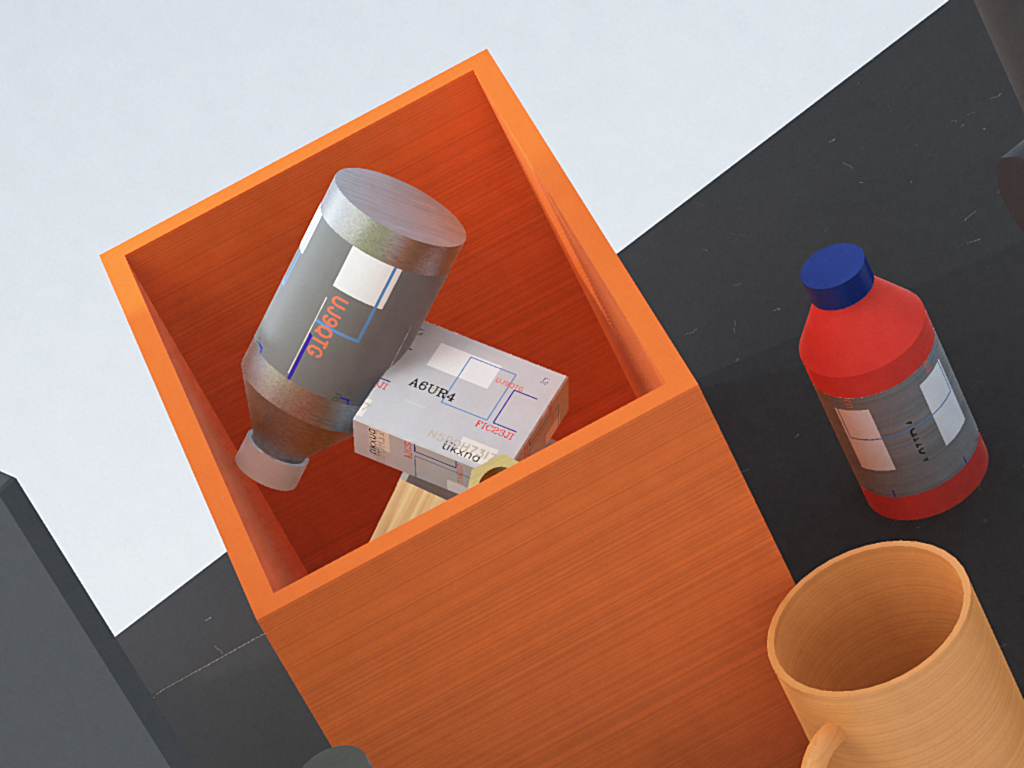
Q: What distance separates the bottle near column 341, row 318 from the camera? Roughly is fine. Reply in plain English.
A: The image puts the bottle near column 341, row 318 at a depth of 1.9 metres.
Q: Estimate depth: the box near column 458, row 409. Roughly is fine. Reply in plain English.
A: From where the picture was taken, the box near column 458, row 409 is about 1.9 metres away.
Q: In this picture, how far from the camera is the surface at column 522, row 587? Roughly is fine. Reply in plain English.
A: The depth at the surface at column 522, row 587 is 1.8 metres.
